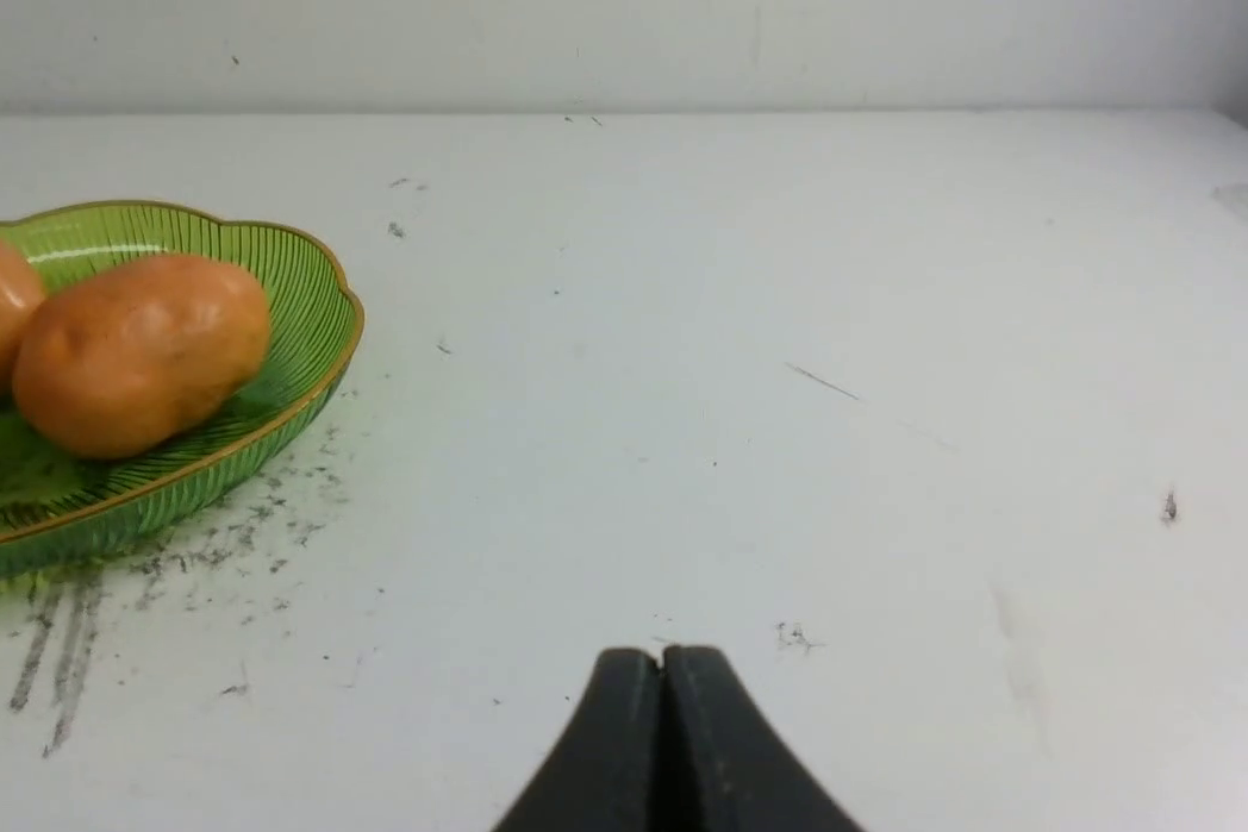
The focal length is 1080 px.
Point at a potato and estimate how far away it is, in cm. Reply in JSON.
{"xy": [144, 346], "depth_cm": 37.1}
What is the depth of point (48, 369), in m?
0.362
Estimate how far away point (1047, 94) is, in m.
0.726
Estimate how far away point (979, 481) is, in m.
0.391
